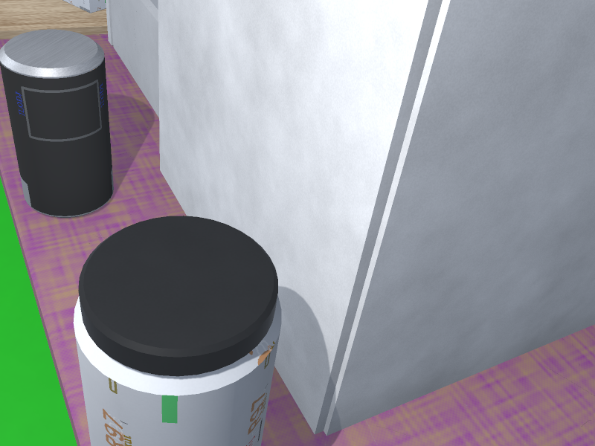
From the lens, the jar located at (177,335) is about 23 cm away.
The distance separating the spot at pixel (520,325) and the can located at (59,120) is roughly 32 cm.
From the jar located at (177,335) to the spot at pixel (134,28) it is 43 cm.
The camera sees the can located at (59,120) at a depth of 42 cm.
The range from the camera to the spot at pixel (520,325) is 40 cm.
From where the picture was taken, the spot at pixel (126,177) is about 52 cm away.
